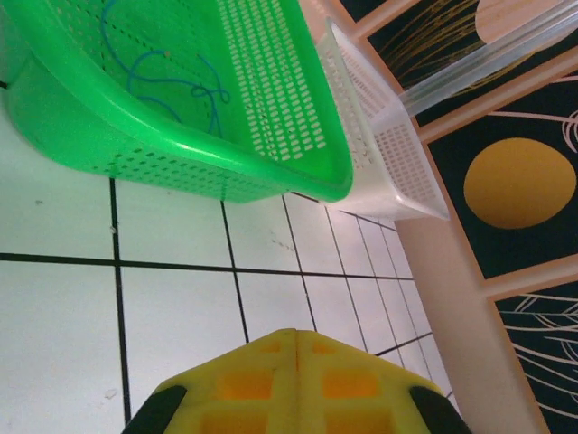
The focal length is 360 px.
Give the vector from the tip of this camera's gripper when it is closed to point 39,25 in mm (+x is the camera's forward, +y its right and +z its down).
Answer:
(23, -83, -98)

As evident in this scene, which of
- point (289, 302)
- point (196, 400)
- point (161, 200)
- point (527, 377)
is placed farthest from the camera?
point (527, 377)

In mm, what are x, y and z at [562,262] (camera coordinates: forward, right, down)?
(616, 479, 76)

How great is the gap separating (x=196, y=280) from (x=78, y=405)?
0.104 m

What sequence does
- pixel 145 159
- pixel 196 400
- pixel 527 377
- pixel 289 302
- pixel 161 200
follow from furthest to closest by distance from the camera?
pixel 527 377
pixel 289 302
pixel 161 200
pixel 145 159
pixel 196 400

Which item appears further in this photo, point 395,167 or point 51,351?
point 395,167

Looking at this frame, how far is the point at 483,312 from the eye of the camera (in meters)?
0.667

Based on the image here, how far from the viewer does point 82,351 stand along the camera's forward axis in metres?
0.178

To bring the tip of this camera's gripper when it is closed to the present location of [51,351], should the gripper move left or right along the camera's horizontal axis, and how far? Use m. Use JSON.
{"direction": "left", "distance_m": 0.113}

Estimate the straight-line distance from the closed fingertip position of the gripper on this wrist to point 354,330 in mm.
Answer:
345

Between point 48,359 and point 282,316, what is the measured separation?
18.8cm

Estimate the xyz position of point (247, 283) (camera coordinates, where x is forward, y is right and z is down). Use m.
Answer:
(0.297, -0.033, 0.053)

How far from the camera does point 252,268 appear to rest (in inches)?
12.18

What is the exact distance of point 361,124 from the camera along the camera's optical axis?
39.8cm

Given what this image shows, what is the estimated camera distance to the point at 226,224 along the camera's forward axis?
0.997 feet

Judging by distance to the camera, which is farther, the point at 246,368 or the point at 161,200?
the point at 161,200

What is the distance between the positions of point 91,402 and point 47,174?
12.3 centimetres

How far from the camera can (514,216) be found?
2.192ft

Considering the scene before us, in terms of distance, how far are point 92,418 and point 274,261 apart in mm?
196

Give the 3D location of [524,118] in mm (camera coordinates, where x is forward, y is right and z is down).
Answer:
(683, 458, -193)

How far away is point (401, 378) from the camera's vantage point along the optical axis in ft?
0.220

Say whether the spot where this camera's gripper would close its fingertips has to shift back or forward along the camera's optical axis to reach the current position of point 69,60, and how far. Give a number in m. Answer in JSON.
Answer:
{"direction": "forward", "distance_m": 0.026}

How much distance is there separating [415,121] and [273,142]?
569 mm

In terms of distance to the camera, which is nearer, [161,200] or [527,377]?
[161,200]

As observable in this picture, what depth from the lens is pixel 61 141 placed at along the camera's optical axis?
18.0 cm

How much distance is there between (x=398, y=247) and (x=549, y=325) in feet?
0.926

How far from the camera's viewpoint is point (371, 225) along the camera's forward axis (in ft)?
1.991
